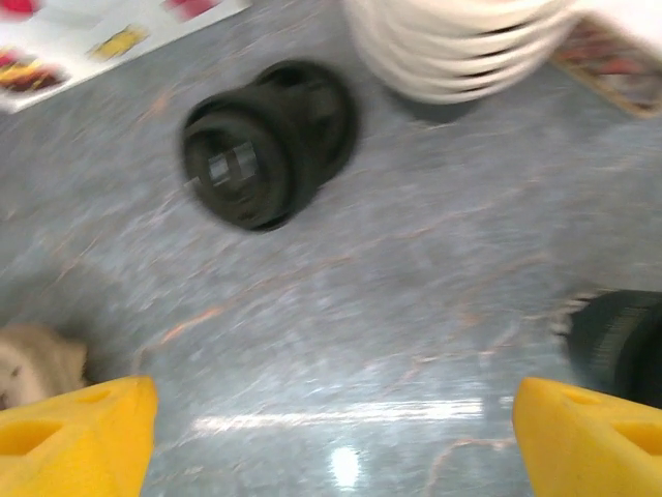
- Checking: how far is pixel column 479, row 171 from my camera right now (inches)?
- 11.2 inches from the camera.
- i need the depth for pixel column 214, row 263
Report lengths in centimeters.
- That's 31.1 centimeters.
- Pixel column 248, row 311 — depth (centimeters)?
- Depth: 30.8 centimeters.
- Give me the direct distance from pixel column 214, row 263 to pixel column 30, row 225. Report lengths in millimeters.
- That's roughly 165 millimeters.
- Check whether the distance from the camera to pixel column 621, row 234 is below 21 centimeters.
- nope
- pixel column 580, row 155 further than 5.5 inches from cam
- yep
